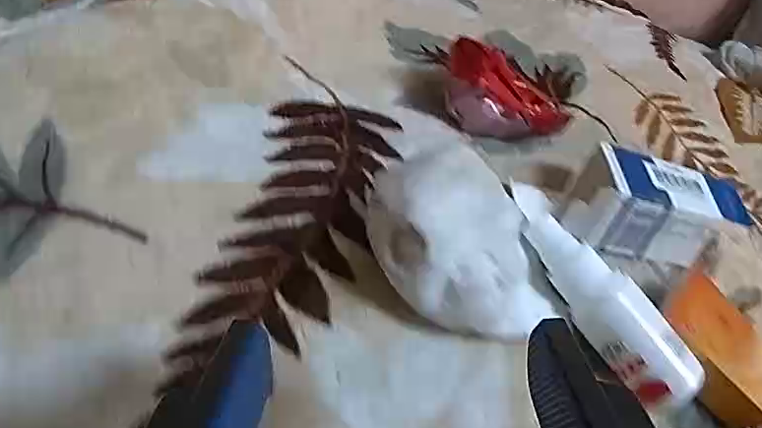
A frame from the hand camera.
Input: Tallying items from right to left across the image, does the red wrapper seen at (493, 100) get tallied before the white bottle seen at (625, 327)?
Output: no
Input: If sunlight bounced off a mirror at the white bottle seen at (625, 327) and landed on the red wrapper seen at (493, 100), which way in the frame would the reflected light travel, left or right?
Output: left
